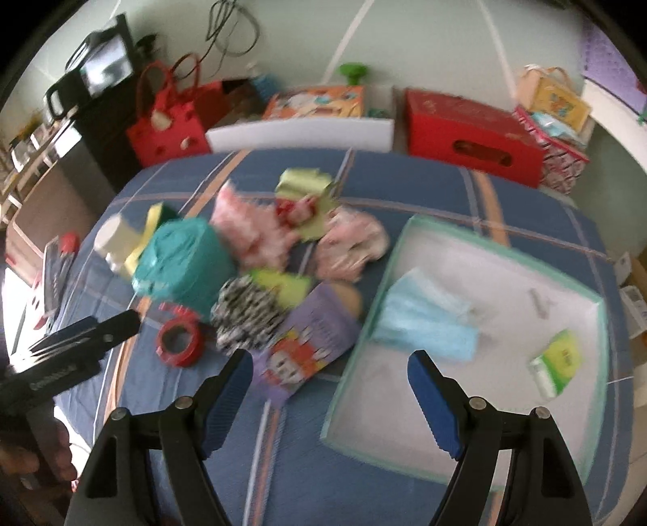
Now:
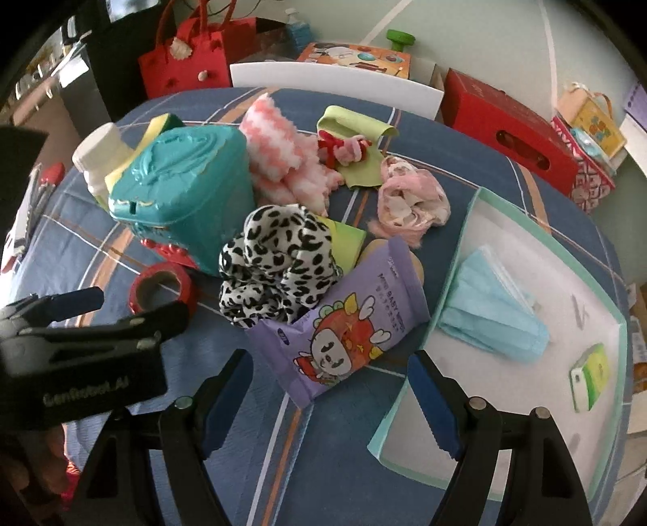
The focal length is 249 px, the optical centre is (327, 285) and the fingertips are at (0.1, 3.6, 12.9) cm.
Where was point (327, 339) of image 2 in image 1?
[279, 358]
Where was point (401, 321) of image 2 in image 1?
[336, 341]
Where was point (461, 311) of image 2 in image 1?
[390, 327]
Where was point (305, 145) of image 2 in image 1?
[263, 217]
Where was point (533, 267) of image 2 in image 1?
[480, 272]
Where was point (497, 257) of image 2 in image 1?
[428, 276]
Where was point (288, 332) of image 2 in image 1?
[255, 356]
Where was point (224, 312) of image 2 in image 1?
[221, 347]
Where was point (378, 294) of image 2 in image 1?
[314, 325]
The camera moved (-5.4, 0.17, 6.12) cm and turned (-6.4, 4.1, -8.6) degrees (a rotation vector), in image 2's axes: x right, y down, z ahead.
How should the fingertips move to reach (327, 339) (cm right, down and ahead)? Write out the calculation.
Same point in image 1: (279, 358)
Lens distortion: small
Corrected for the turn = (279, 358) rotated by (6.4, -4.1, 8.6) degrees = (253, 321)
Parallax in x = 253 - 327 = -74 px
Pixels from centre = 253 - 327 = -74 px
Depth = (focal length × move right - pixels from centre × move ahead) / parallax = (249 × (-5.4) - (-74) × 6.12) / (-74) = (-1344.6 - (-452.88)) / (-74) = -891.72 / (-74) = 12.1 cm
Right of the camera = (x - centre x) × depth / focal length = (327 - 327) × 12.1 / 249 = 0.0 cm
Down from the camera = (y - centre y) × depth / focal length = (339 - 285) × 12.1 / 249 = 2.6 cm
From the fingertips = (right, down, depth) - fingertips = (0.0, 2.6, 12.1) - (0.1, 3.6, 12.9) = (-0.1, -1.0, -0.8) cm
Would closing now pinch that exact spot? maybe
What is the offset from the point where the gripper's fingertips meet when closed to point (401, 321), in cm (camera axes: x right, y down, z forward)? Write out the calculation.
Same point in image 1: (336, 341)
Lens distortion: small
Corrected for the turn = (336, 341) rotated by (6.4, -4.1, 8.6) degrees = (312, 312)
Parallax in x = 312 - 401 = -89 px
Pixels from centre = 312 - 327 = -15 px
Depth = (focal length × move right - pixels from centre × move ahead) / parallax = (249 × (-5.4) - (-15) × 6.12) / (-89) = (-1344.6 - (-91.8)) / (-89) = -1252.8 / (-89) = 14.1 cm
Right of the camera ≈ 4.3 cm
Down from the camera ≈ 2.1 cm
From the fingertips = (right, down, depth) - fingertips = (4.3, 2.1, 14.1) - (0.1, 3.6, 12.9) = (4.2, -1.5, 1.2) cm
Would closing now pinch that exact spot? maybe
